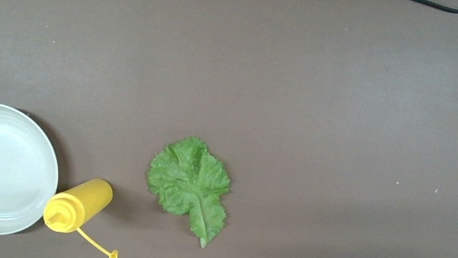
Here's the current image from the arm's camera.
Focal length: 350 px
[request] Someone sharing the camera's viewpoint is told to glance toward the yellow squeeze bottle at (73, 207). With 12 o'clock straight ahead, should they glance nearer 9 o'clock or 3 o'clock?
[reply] 9 o'clock
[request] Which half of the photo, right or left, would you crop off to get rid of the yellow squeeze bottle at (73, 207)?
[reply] left
